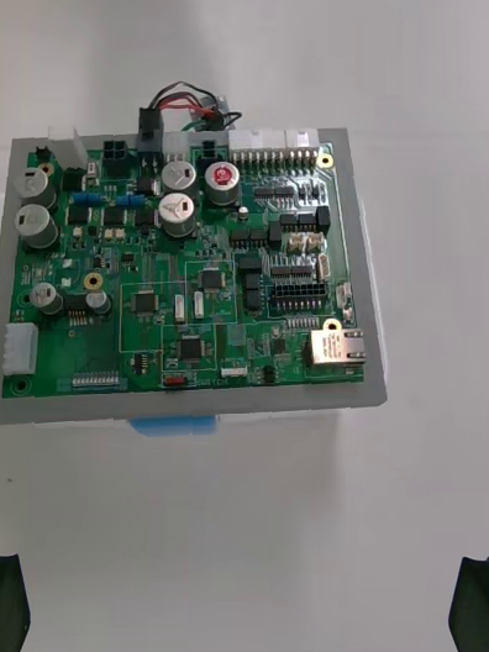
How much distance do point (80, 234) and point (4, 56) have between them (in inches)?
14.36

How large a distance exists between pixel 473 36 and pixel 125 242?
0.478 m

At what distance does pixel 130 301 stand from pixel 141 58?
14.37 inches

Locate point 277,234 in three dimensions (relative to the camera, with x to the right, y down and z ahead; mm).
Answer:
(17, -47, 249)

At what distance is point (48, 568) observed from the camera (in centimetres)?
33.3

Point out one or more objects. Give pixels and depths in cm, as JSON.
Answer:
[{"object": "board", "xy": [192, 273], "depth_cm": 24.9}, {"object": "plug", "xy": [154, 127], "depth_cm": 27.0}]

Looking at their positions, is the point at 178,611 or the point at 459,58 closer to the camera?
the point at 178,611

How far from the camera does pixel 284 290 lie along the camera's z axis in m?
0.238

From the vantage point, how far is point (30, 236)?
239 millimetres

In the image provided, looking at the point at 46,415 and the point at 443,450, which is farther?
the point at 443,450

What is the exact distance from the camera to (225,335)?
0.238 m

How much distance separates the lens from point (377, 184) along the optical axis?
1.451 feet

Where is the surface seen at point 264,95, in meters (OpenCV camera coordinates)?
(0.020, -0.226, 0.478)

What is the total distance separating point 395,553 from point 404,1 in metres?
0.554

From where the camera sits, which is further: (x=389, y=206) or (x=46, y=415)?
(x=389, y=206)

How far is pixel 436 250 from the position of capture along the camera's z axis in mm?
420

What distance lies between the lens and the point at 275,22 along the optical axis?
51.5 cm

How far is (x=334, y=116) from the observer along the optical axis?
18.47 inches
